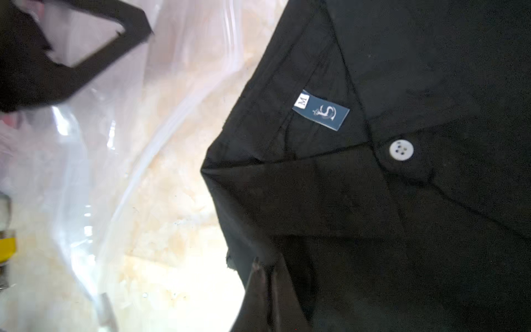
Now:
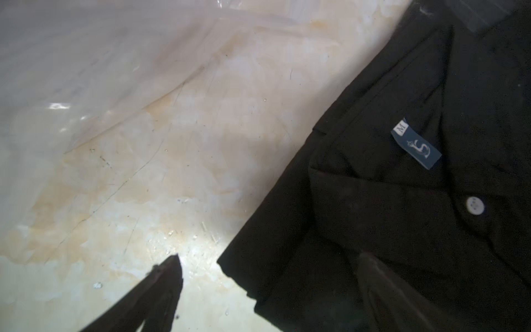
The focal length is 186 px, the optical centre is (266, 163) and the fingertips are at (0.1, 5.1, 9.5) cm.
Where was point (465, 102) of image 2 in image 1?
[367, 44]
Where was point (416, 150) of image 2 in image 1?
[322, 116]
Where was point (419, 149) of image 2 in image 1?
[325, 113]
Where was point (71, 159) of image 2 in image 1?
[120, 214]
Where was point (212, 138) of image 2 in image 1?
[185, 169]
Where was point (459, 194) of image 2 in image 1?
[380, 144]
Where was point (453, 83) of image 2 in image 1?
[346, 33]
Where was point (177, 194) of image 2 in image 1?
[173, 219]
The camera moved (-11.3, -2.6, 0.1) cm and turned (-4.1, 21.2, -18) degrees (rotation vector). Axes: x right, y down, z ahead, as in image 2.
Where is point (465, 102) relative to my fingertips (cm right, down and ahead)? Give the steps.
Same point in image 1: (367, 44)
Lens distortion: small
Without the rotation = (367, 44) rotated by (4.1, -21.2, 18) degrees = (322, 67)
Parallax in x = 322 - 465 = -143 px
Pixels from centre = 322 - 266 = 56 px
Depth = (focal length · move right - pixels from centre · move ahead) / parallax = (186 · (-11.3) - 56 · 0.1) / (-143) = (-2101.8 - 5.6) / (-143) = -2107.4 / (-143) = 14.7 cm
Right of the camera ≈ 15.7 cm
Down from the camera ≈ -4.5 cm
Offset = (right, down, depth) - fingertips = (15.7, -4.5, 14.7) - (0.1, 5.1, 9.5) = (15.6, -9.6, 5.2) cm
Between the fingers? no
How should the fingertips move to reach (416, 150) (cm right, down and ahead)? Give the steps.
Same point in image 1: (322, 116)
Lens distortion: small
Without the rotation = (322, 116) rotated by (4.1, -21.2, 18) degrees = (266, 113)
Parallax in x = 266 - 416 = -150 px
Pixels from centre = 266 - 266 = 0 px
Depth = (focal length · move right - pixels from centre · move ahead) / parallax = (186 · (-11.3) - 0 · 0.1) / (-150) = (-2101.8 - 0) / (-150) = -2101.8 / (-150) = 14.0 cm
Right of the camera = (x - centre x) · depth / focal length = (416 - 266) · 14.0 / 186 = 11.3 cm
Down from the camera = (y - centre y) · depth / focal length = (150 - 163) · 14.0 / 186 = -1.0 cm
Offset = (right, down, depth) - fingertips = (11.3, -1.0, 14.0) - (0.1, 5.1, 9.5) = (11.2, -6.1, 4.5) cm
Between the fingers? no
